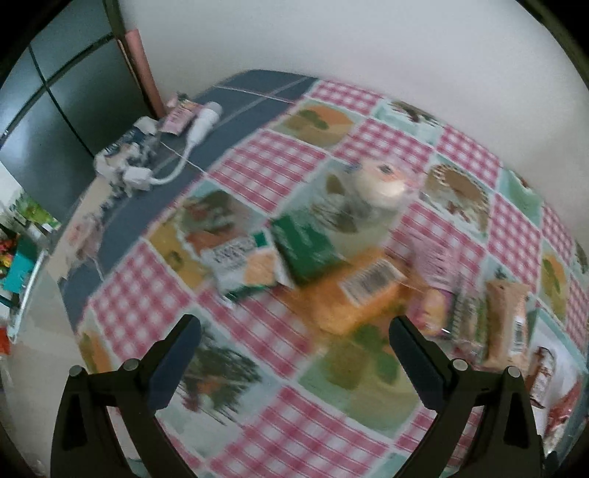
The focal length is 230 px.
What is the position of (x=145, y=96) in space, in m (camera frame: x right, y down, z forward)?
(-0.899, -0.947, 0.902)

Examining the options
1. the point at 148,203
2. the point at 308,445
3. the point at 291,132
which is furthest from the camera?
the point at 291,132

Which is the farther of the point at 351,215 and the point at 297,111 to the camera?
the point at 297,111

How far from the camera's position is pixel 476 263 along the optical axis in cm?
20.4

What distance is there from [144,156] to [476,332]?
19.39 inches

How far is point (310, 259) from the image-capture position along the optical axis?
198 mm

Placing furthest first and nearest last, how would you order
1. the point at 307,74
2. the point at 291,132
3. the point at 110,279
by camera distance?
the point at 307,74, the point at 291,132, the point at 110,279

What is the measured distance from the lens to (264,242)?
0.671ft

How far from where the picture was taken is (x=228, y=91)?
1.399 feet

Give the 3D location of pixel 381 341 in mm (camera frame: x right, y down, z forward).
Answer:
(80, 81, 184)

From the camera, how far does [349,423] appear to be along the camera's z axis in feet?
0.503

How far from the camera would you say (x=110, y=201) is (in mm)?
293

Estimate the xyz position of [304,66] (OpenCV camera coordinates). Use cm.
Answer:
(2.8, -45.7, 41.5)

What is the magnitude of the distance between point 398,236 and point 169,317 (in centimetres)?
26.2

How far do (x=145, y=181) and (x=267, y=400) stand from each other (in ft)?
1.071

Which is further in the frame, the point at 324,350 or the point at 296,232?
the point at 296,232

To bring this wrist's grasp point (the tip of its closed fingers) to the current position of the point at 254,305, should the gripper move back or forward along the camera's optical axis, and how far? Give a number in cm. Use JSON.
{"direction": "forward", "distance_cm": 7.8}

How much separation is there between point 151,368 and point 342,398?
0.539 feet

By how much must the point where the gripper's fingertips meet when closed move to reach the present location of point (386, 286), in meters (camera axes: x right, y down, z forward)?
(0.071, -0.009, 0.031)

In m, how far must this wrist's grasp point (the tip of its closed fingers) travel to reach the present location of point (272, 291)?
0.085

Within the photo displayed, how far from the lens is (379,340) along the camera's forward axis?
0.185 metres

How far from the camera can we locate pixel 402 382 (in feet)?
0.540

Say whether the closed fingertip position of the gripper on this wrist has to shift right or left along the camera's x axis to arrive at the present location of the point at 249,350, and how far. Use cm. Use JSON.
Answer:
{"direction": "left", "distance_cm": 4.0}

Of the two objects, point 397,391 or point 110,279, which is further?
point 110,279

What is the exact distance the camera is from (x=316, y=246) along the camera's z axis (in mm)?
203

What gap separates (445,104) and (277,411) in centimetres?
53.0

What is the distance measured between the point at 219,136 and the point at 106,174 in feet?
0.764
